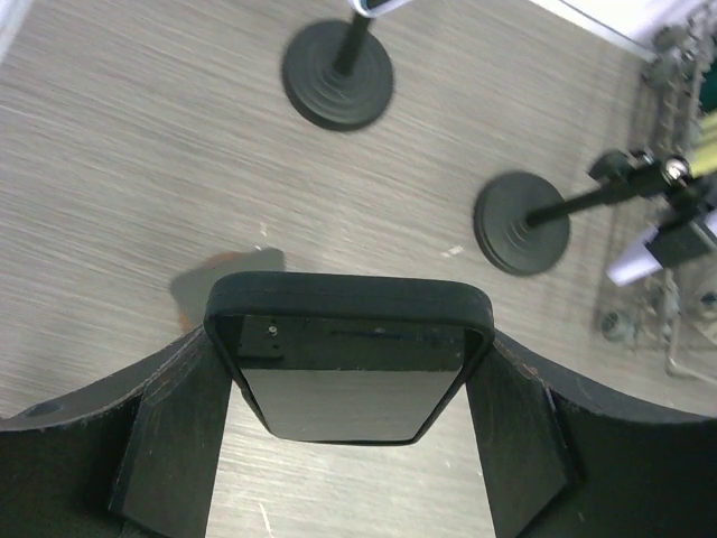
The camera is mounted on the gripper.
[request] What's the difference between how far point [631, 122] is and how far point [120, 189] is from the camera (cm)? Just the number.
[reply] 16.4
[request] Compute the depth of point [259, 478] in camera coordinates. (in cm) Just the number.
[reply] 36.2
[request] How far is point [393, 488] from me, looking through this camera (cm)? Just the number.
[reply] 39.0
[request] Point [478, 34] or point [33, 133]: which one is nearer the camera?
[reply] point [33, 133]
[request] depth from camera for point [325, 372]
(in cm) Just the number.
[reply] 12.8
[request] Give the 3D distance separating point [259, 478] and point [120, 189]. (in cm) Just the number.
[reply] 26.5
